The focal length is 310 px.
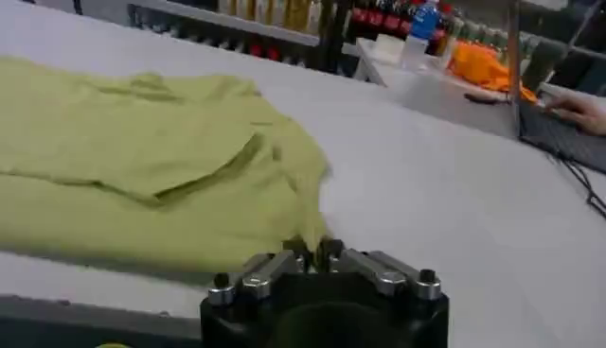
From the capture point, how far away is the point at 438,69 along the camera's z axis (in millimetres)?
1045

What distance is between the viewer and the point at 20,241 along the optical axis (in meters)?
0.210

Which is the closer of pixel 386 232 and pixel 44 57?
pixel 386 232

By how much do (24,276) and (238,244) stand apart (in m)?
0.132

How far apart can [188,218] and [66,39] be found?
1.609ft

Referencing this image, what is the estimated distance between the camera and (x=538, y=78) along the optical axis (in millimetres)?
1383

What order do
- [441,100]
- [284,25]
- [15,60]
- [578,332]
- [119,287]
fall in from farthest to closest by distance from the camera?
[284,25], [441,100], [15,60], [578,332], [119,287]

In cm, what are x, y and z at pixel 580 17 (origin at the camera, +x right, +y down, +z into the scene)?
(110.6, -65.5, 125.5)

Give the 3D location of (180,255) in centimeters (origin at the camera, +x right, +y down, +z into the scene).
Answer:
(-8.8, 5.3, 21.9)

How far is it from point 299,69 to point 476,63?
2.030 ft

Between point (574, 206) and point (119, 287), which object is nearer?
point (119, 287)

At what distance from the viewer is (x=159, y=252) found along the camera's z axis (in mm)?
219

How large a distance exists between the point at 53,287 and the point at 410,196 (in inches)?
13.13

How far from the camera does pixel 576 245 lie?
14.21 inches

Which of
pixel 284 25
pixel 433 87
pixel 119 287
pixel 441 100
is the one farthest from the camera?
pixel 284 25

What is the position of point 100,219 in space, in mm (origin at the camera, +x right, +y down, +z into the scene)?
(-156, 30, 236)

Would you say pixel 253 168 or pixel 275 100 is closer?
pixel 253 168

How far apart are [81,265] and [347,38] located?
1280 mm

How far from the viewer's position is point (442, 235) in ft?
1.052

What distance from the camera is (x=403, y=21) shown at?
1305mm

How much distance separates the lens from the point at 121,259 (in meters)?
0.217

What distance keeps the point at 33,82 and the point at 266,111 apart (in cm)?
28.6

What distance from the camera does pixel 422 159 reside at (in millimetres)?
455
